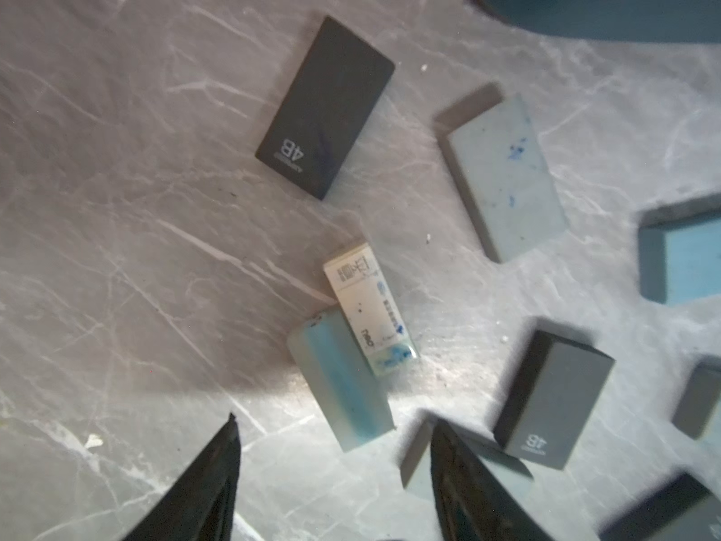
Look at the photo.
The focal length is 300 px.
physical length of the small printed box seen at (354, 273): 42 mm.
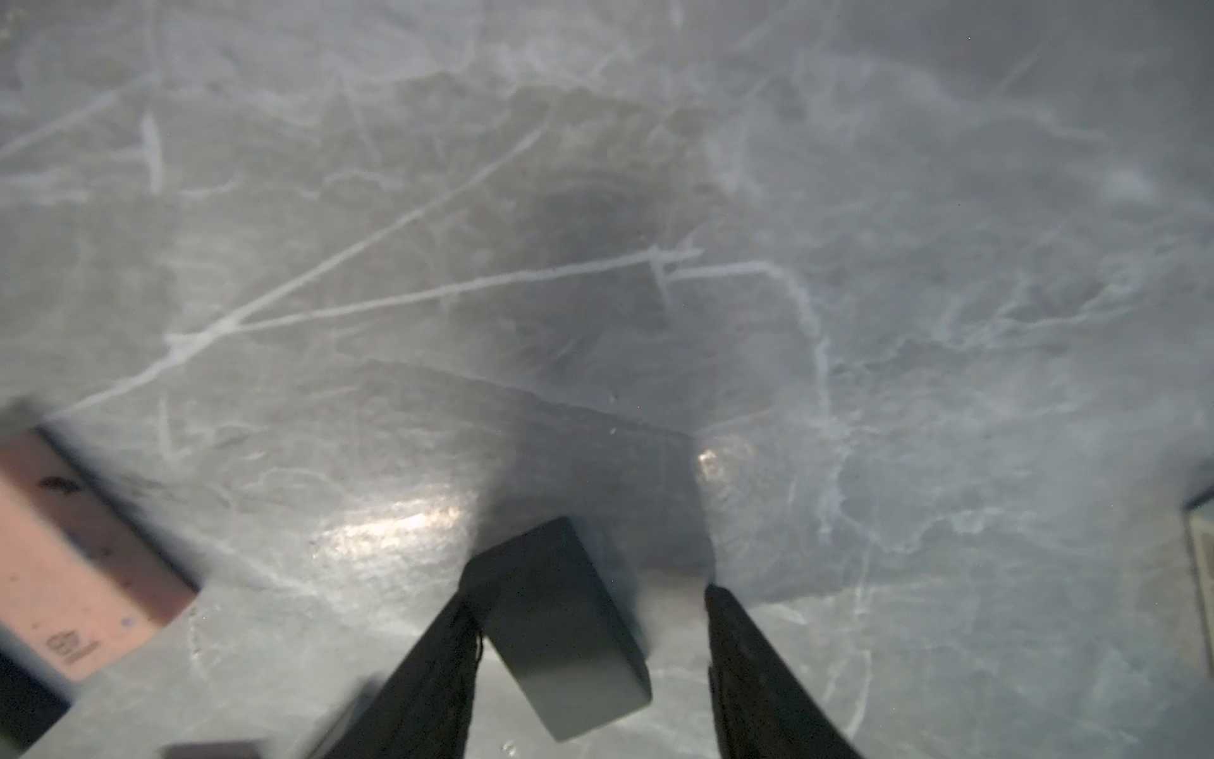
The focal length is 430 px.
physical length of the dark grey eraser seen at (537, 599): 45 mm.
